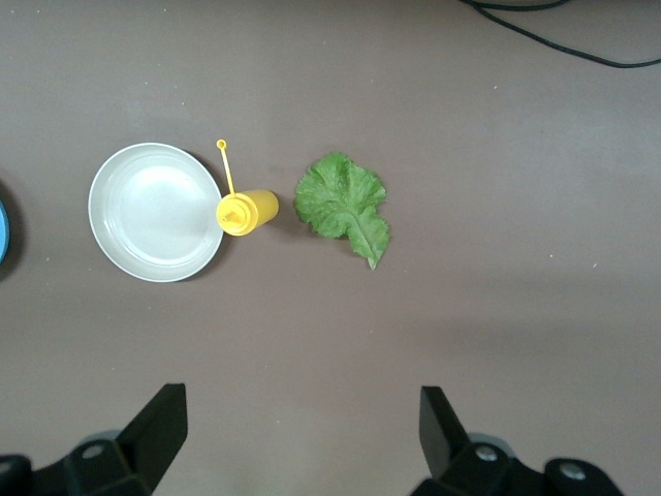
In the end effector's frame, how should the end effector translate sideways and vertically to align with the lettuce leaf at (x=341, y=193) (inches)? It's 1 in right and 4 in up in the gripper's frame.
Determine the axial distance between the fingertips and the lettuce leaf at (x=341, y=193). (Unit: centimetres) About 41 cm, forward only.
